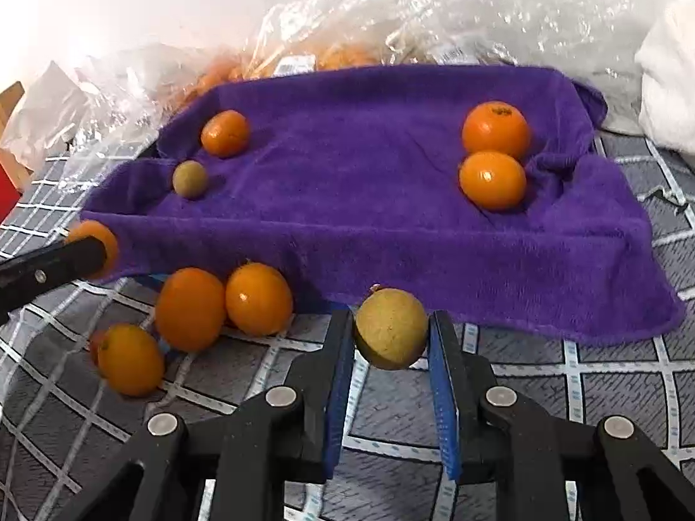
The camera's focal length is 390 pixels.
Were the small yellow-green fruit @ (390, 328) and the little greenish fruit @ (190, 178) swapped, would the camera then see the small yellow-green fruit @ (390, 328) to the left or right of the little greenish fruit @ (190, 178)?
left
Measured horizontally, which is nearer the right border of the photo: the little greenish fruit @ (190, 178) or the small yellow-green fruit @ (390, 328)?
the small yellow-green fruit
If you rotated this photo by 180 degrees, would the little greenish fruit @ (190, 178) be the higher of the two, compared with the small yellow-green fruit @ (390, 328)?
no
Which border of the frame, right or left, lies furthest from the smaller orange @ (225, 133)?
right
